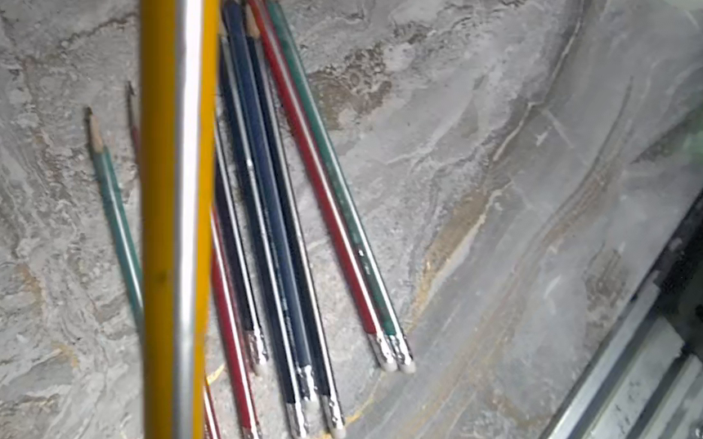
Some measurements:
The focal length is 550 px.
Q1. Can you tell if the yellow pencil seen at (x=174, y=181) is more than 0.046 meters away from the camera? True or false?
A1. True.

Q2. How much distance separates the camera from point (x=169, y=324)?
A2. It's 6.3 centimeters away.

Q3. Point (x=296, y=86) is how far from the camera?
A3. Its depth is about 25.0 centimeters.

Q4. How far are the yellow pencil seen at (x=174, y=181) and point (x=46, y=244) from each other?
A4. 16.8 centimeters

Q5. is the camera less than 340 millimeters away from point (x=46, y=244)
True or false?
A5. True.

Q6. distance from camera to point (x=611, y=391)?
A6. 33.7 centimeters or so.

